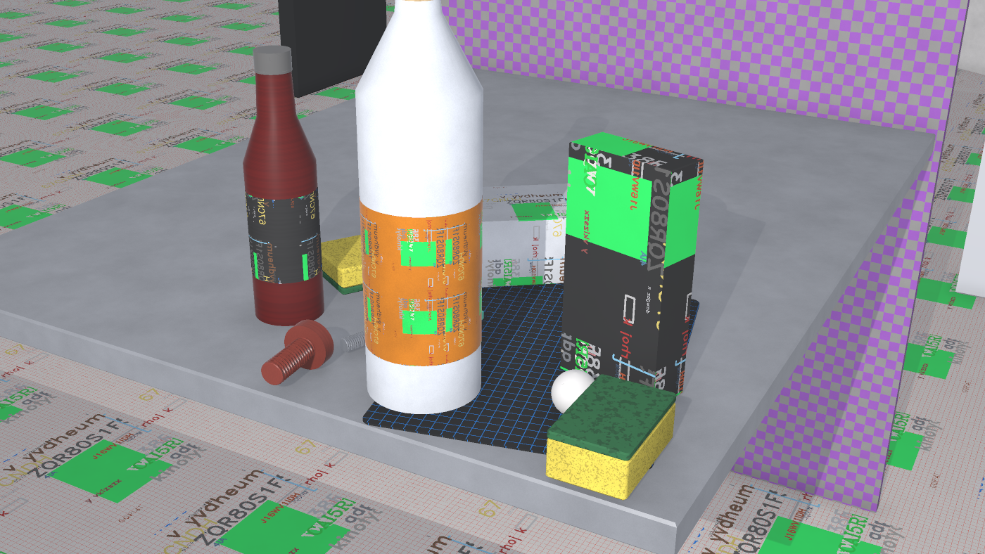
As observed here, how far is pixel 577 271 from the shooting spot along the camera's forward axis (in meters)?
0.85

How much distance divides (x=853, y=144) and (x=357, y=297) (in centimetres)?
76.2

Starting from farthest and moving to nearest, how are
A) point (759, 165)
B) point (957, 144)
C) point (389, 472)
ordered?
1. point (957, 144)
2. point (389, 472)
3. point (759, 165)

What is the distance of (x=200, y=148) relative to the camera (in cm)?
340.6

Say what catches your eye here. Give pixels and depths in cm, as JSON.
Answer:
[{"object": "bottle", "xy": [281, 200], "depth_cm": 91.7}, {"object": "box", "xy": [629, 260], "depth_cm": 81.1}]

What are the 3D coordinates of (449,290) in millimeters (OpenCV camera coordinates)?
(-30, 10, 796)

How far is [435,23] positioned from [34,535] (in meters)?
1.26

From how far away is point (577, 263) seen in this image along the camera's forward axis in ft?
2.79

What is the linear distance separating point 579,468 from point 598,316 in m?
0.15

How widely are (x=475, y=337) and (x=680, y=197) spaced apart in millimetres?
181

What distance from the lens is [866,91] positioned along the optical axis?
1531 mm

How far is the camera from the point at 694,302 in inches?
39.83

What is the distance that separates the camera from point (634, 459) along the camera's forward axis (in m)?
0.73

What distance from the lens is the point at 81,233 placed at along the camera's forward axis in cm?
115.1

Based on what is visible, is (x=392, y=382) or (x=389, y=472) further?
(x=389, y=472)

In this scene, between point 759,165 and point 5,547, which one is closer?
point 759,165

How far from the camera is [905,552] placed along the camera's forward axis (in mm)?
1663

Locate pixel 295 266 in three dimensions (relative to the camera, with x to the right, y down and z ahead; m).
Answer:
(-0.165, -0.009, 0.944)
